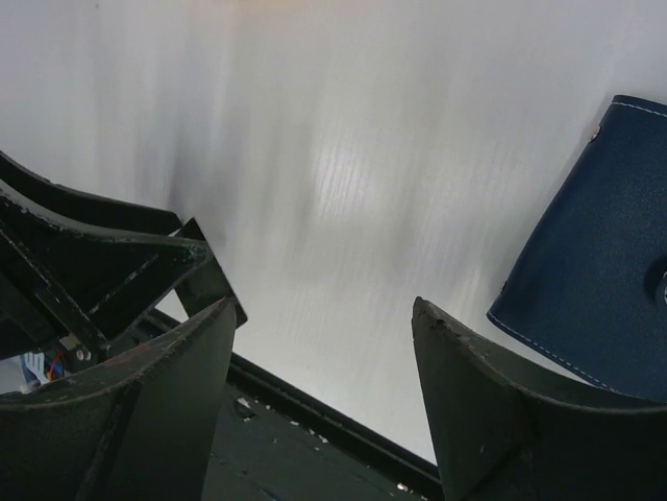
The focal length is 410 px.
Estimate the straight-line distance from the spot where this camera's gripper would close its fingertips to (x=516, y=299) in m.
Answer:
0.090

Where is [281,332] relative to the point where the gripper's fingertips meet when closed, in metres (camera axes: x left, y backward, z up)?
(0.030, -0.117, -0.031)

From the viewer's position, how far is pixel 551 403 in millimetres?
61

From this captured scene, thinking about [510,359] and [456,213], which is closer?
[510,359]

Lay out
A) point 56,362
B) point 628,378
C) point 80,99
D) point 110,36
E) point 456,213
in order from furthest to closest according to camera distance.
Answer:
point 56,362
point 80,99
point 110,36
point 456,213
point 628,378

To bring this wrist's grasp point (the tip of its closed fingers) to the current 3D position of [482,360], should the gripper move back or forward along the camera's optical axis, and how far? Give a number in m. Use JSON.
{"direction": "back", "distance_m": 0.058}

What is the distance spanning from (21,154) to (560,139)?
47.3cm

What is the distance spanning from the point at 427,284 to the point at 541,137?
0.284 ft

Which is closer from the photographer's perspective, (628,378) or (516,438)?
(516,438)

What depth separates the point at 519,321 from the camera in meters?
0.179

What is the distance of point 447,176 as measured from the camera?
0.657ft

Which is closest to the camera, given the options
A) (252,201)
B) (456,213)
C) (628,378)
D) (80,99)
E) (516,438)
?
(516,438)

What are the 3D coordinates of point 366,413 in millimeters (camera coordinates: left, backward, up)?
(-20, -242, -95)

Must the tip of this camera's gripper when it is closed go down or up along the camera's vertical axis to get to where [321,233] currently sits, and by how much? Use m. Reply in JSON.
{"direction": "up", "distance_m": 0.032}

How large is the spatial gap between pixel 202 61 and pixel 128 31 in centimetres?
8.3

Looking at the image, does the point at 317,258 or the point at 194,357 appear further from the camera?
the point at 317,258

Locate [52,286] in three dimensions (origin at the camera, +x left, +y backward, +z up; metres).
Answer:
(0.133, -0.192, -0.015)

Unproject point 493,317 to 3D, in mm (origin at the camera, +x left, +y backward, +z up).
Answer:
(-74, -188, -29)

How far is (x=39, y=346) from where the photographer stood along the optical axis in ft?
0.676

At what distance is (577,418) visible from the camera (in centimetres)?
5.2

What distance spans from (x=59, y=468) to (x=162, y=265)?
195 mm

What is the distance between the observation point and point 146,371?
0.270 feet

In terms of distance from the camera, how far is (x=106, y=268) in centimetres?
21.6

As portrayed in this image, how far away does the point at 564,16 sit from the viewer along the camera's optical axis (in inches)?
6.61

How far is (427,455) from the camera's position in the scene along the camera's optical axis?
0.225 m

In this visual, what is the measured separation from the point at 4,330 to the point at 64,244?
0.053 m

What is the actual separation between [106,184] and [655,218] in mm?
365
